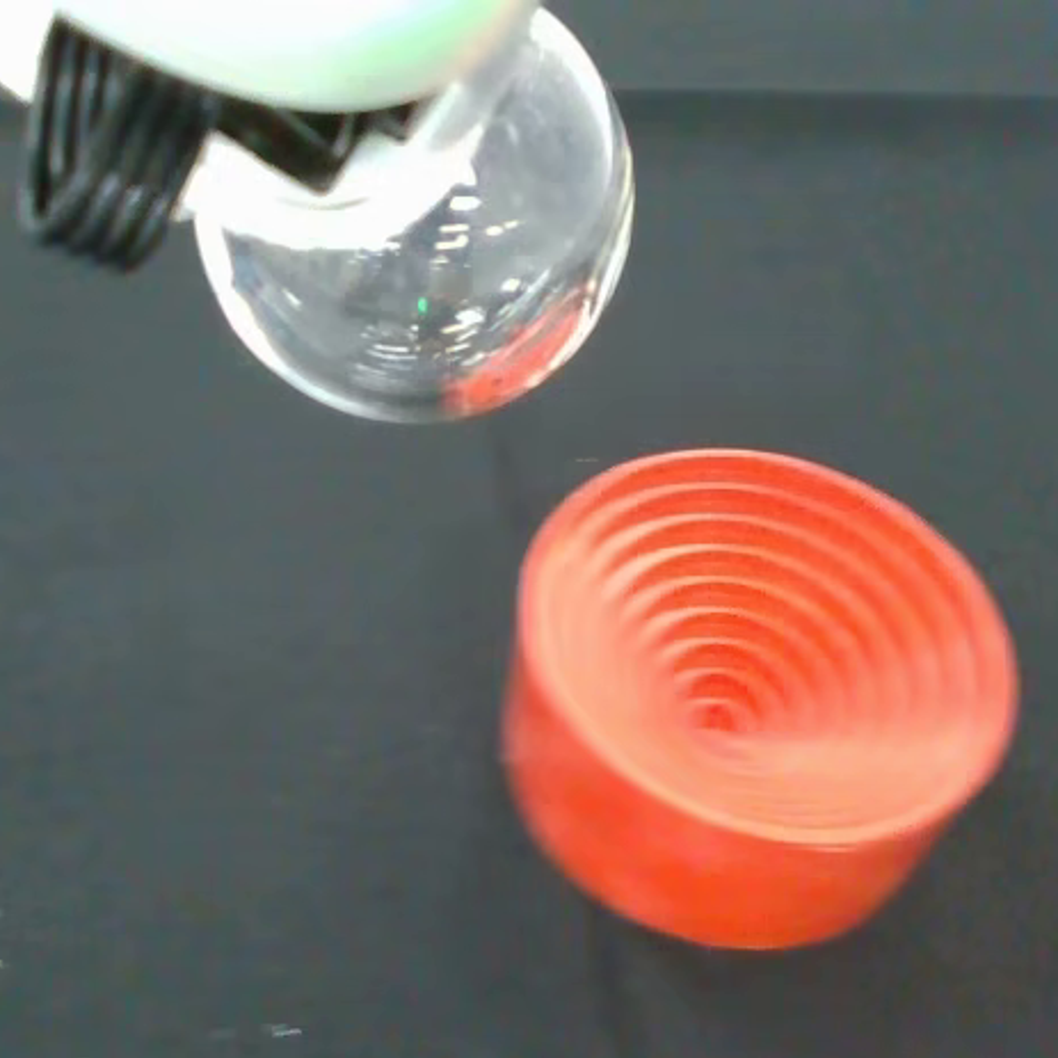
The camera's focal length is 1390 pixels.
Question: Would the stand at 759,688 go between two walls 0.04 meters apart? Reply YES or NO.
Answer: NO.

